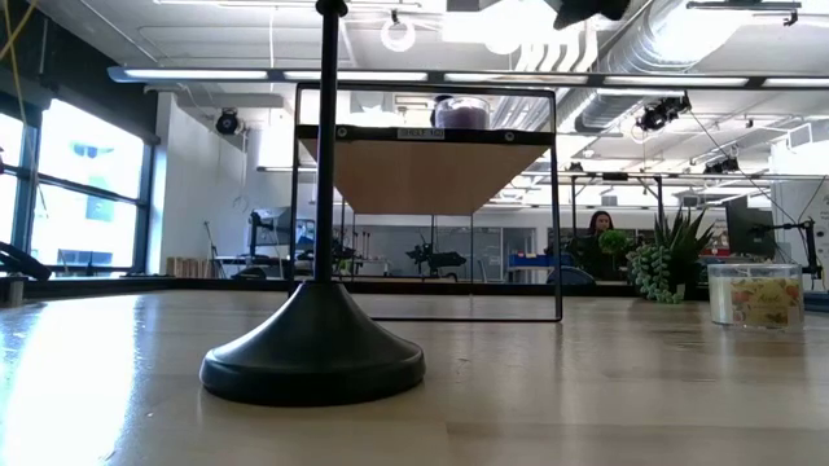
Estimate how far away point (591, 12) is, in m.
0.383
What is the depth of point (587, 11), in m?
0.377
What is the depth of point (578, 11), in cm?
37.7
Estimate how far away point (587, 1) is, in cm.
37.8
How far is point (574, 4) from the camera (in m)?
0.379
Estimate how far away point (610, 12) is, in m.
0.436
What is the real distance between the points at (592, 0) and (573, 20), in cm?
2.3
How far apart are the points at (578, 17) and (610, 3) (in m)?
0.036
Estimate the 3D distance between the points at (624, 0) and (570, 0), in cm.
5.8
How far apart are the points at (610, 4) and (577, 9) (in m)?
0.038
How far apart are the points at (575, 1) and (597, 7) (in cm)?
2.0
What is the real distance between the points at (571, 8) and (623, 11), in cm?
7.6
